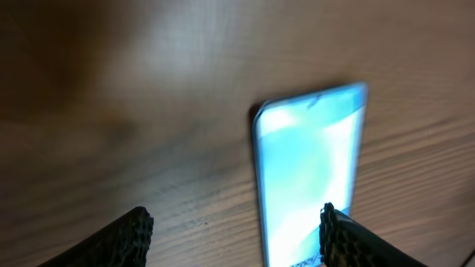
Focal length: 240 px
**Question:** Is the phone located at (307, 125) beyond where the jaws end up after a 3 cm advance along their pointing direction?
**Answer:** Yes

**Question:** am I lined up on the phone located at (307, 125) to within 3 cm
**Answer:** No

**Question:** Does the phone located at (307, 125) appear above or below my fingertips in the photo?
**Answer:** Above

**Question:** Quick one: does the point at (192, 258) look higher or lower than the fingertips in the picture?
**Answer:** Lower

